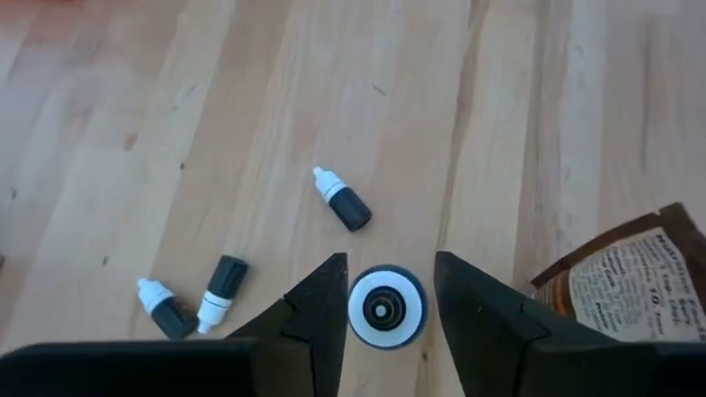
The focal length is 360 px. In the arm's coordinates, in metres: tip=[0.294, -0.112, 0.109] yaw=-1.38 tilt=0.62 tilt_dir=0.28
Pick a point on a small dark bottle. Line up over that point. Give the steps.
Small dark bottle: at (178, 321)
Spot straight below the gripper: (385, 283)
Error right in the picture ~ -0.128 m
Error up in the picture ~ -0.023 m
Picture right, in the arm's axes = (cos(yaw), sin(yaw)) = (cos(-1.38), sin(-1.38)) = (0.190, -0.982)
Picture up, in the arm's axes = (-sin(yaw), cos(yaw)) = (0.982, 0.190)
Move = error right * picture right + error up * picture up = -0.128 * (0.190, -0.982) + (-0.023) * (0.982, 0.190) = (-0.047, 0.121) m
Goal = tip + move = (0.294, -0.112) + (-0.047, 0.121) = (0.247, 0.009) m
Length of the move = sqrt((-0.047)**2 + 0.121**2) = 0.130 m
Lined up already (within 0.02 m)? 0.130 >= 0.02, so no
